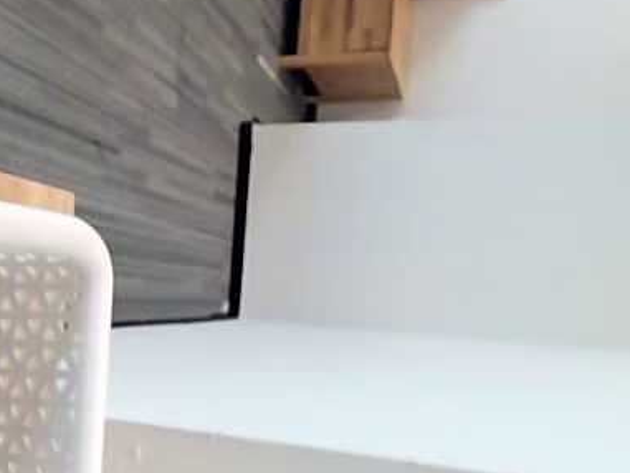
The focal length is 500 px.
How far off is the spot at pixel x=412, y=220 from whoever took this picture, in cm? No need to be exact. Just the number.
183

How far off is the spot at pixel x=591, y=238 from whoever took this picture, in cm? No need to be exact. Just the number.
170

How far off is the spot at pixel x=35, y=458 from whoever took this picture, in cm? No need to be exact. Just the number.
28

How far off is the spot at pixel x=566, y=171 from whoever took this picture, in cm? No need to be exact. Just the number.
174

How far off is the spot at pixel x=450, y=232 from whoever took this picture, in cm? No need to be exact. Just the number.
180

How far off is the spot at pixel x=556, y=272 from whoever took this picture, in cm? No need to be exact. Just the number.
171

